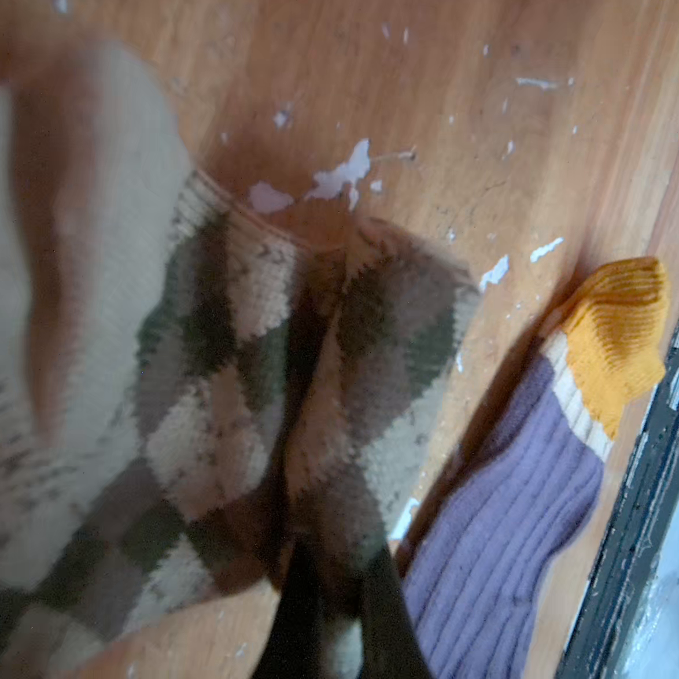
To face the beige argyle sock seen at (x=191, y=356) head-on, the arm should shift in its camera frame up.
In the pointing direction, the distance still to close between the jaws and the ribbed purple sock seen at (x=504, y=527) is 36 mm.
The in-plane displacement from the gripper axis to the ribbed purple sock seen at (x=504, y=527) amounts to 65 mm right and 43 mm down.
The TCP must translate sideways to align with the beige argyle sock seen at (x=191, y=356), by 26 mm left.
